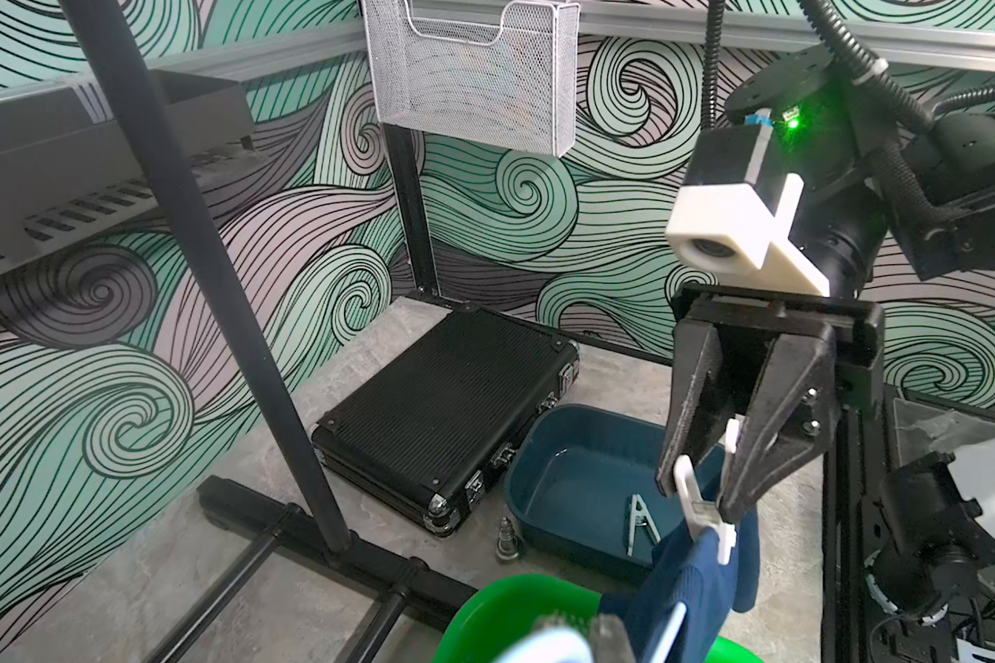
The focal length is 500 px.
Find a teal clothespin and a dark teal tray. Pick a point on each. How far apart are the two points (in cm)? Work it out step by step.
Teal clothespin: at (636, 518), depth ~ 55.1 cm
Dark teal tray: at (562, 469), depth ~ 59.9 cm
Difference across the image ~ 9.2 cm
Depth difference = 59.9 - 55.1 = 4.8 cm
Straight-line distance = sqrt(difference across the image**2 + depth difference**2) = sqrt(9.2**2 + 4.8**2) = 10.4 cm
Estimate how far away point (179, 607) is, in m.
0.490
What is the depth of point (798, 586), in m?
0.503
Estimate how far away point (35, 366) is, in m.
0.462
